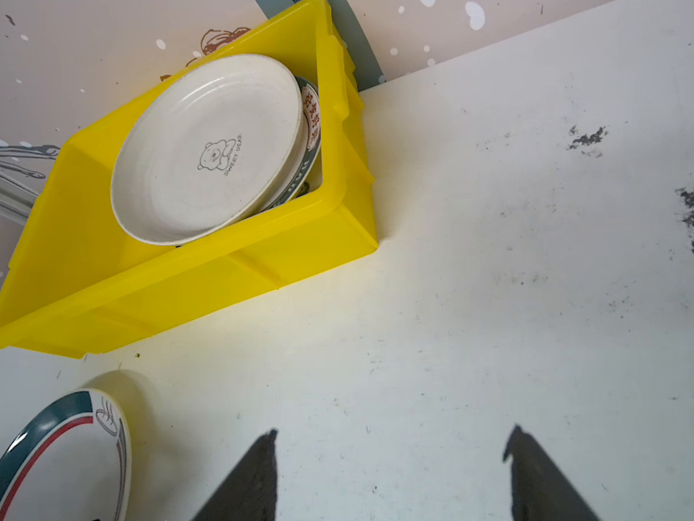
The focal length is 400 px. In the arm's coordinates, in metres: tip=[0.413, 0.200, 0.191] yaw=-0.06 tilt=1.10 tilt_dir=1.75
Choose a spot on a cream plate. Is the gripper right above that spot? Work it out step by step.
Cream plate: pixel (203, 148)
Where the gripper would land: (519, 483)
Offset right in the picture ~ -0.246 m
Offset up in the picture ~ 0.269 m
Picture right, in the arm's axes = (cos(yaw), sin(yaw)) = (cos(-0.06), sin(-0.06)) = (0.998, -0.060)
Picture up, in the arm's axes = (-sin(yaw), cos(yaw)) = (0.060, 0.998)
Move = offset right * picture right + offset up * picture up = -0.246 * (0.998, -0.060) + 0.269 * (0.060, 0.998) = (-0.229, 0.283) m
Target = tip + move = (0.413, 0.200) + (-0.229, 0.283) = (0.184, 0.483) m
Distance to move = sqrt((-0.229)**2 + 0.283**2) = 0.364 m
Lined up (within 0.02 m)? 0.364 >= 0.02, so no
